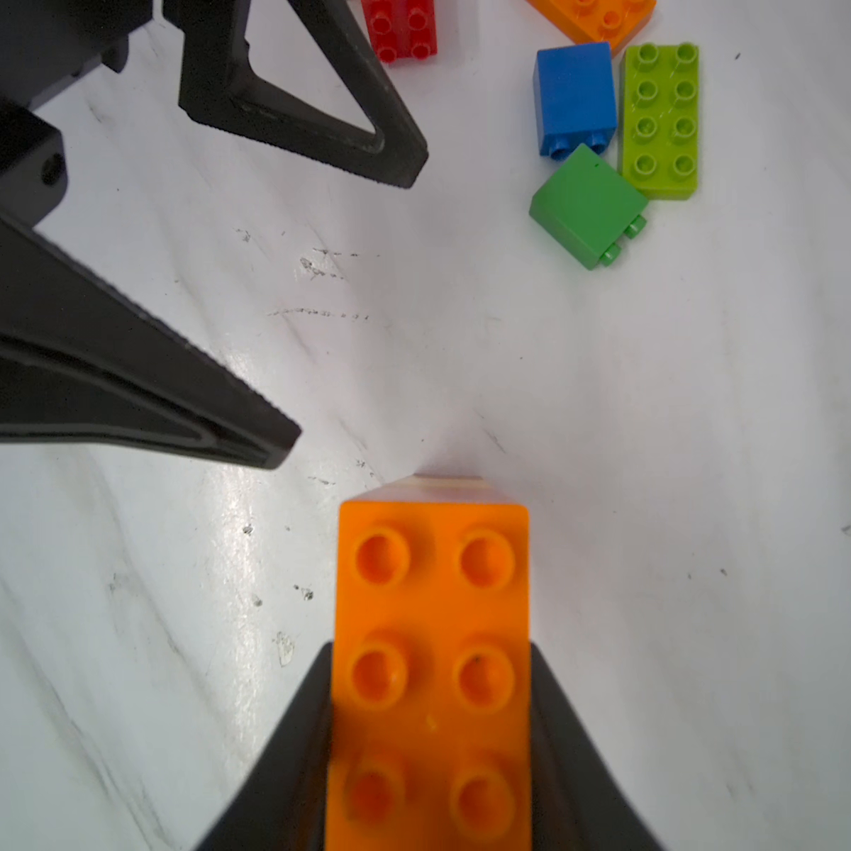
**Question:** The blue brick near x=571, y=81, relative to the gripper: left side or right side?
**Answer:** It's right for the blue brick near x=571, y=81.

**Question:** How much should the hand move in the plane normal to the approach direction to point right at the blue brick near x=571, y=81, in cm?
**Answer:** Shift 6.2 centimeters right and 11.4 centimeters up.

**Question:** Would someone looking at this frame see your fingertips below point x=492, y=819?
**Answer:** No.

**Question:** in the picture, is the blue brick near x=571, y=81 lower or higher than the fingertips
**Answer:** In the picture, the blue brick near x=571, y=81 appears higher than the fingertips.

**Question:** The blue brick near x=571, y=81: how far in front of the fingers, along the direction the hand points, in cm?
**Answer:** Around 18.3 centimeters forward.

